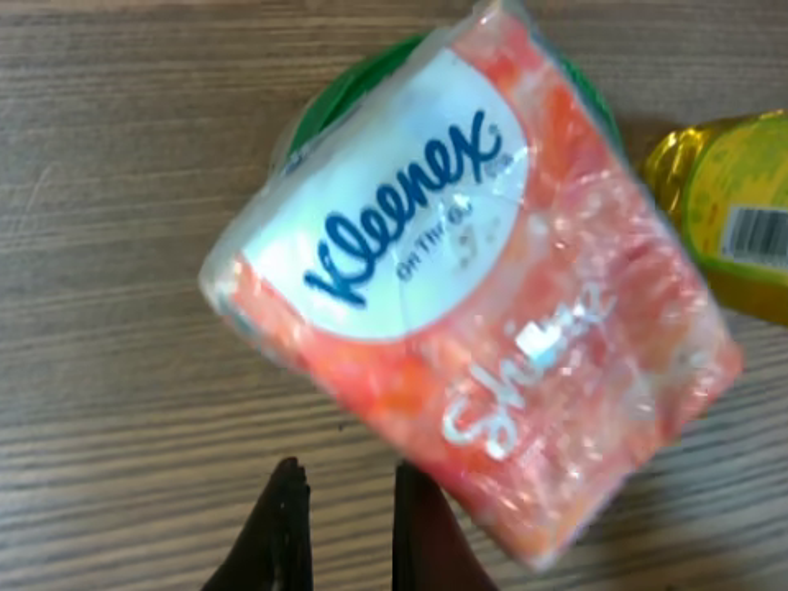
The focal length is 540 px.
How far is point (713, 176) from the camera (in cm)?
16.8
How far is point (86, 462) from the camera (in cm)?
18.1
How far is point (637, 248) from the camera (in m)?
0.077
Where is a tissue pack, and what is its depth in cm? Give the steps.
Location: (498, 279)
Endpoints: (361, 416), (623, 157)
Size in the image = √((623 − 361)² + (416 − 157)²) = 368 px
True size ≈ 5.1 cm
Depth = focal length × true size ÷ size in the image = 540 × 5.1 ÷ 368 = 7.5 cm
